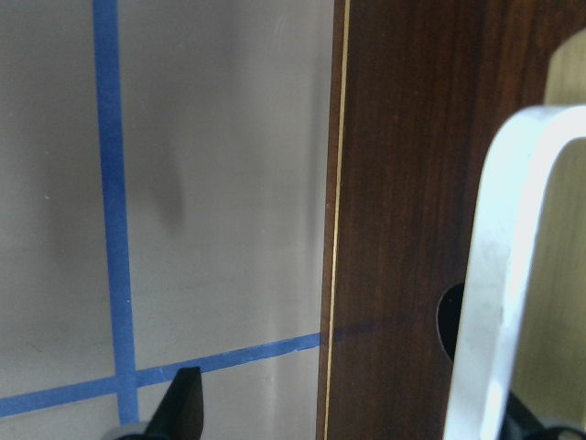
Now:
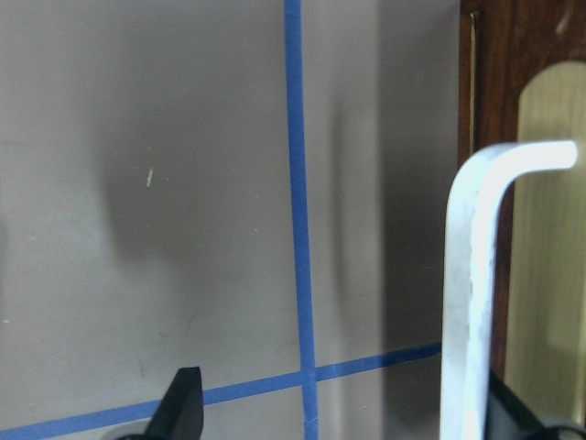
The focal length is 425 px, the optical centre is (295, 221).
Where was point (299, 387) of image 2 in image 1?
[114, 395]
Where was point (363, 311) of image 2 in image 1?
[202, 303]
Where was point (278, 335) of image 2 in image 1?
[83, 333]
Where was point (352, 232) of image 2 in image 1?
[189, 207]
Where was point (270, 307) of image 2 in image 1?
[71, 298]
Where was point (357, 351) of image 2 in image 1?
[193, 350]
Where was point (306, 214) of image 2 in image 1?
[123, 181]
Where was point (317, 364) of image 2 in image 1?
[138, 366]
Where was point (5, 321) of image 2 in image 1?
out of view
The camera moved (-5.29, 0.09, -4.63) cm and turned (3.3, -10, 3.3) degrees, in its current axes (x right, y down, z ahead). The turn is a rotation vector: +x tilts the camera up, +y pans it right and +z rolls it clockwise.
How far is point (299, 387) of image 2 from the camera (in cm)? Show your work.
Same point in image 1: (114, 395)
Lens distortion: small
With the camera's turn undone = (114, 395) rotated by (-3.3, 10, -3.3) degrees = (203, 422)
Shift in x = 203 - 299 = -96 px
Pixels from centre = 203 - 295 = -92 px
Depth = (focal length * move right - pixels from centre * move ahead) / shift = (425 * (-5.29) - (-92) * (-4.63)) / (-96) = (-2248.25 - 425.96) / (-96) = -2674.21 / (-96) = 27.9 cm
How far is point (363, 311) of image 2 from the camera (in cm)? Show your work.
Same point in image 1: (202, 303)
Lens distortion: small
With the camera's turn undone = (202, 303) rotated by (-3.3, 10, -3.3) degrees = (282, 330)
Shift in x = 282 - 363 = -81 px
Pixels from centre = 282 - 295 = -13 px
Depth = (focal length * move right - pixels from centre * move ahead) / shift = (425 * (-5.29) - (-13) * (-4.63)) / (-81) = (-2248.25 - 60.19) / (-81) = -2308.44 / (-81) = 28.5 cm
